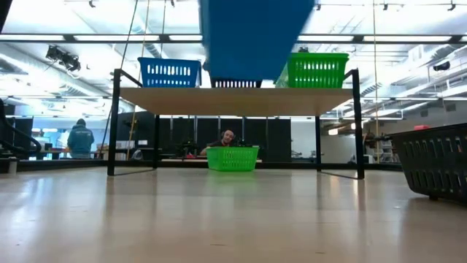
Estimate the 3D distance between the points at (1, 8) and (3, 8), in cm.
0.2
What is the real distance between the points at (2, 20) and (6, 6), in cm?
2.1
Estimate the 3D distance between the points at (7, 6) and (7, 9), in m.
0.004
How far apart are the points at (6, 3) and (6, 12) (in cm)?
1.3
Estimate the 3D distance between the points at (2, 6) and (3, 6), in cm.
0.1
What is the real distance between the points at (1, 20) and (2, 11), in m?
0.013
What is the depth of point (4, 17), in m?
0.344
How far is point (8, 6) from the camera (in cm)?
34.1
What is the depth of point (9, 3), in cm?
33.9
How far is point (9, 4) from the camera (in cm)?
33.9
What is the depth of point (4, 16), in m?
0.344
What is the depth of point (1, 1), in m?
0.333
